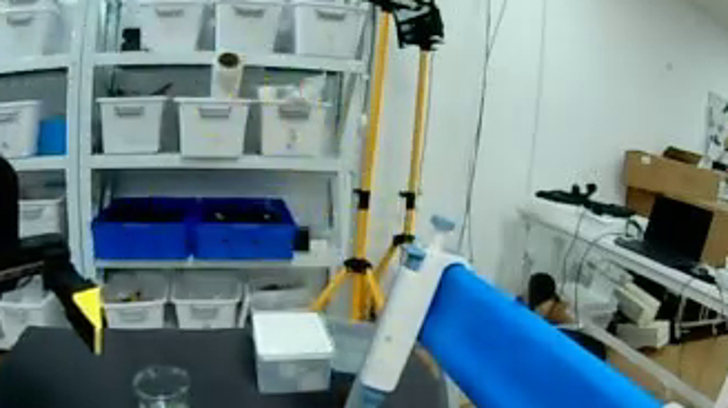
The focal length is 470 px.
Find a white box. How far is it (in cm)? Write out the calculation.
Position in the image: (294, 340)
Edge pixels: (256, 353), (334, 353)
Span in pixels = 334 - 256 = 78 px
Physical span: about 10.5 cm
Depth = focal length * physical span / span in pixels = 470 * 10.5 / 78 = 63.3 cm
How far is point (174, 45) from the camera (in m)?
1.691
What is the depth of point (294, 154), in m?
1.871
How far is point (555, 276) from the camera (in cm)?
288.9
